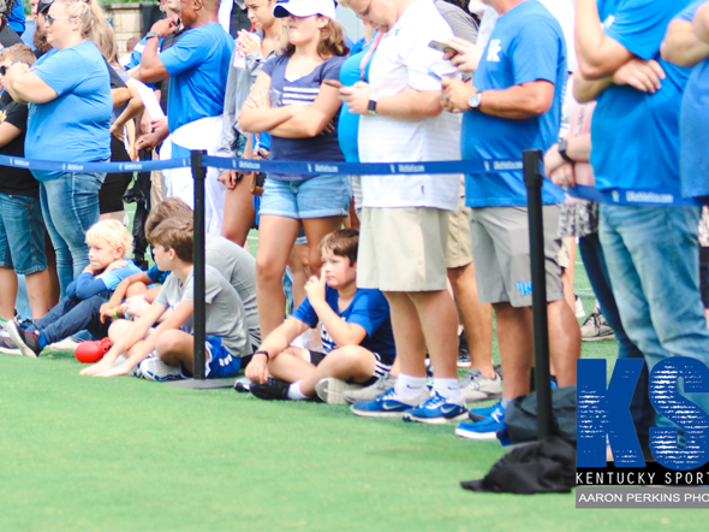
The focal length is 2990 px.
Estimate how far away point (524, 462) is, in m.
9.727
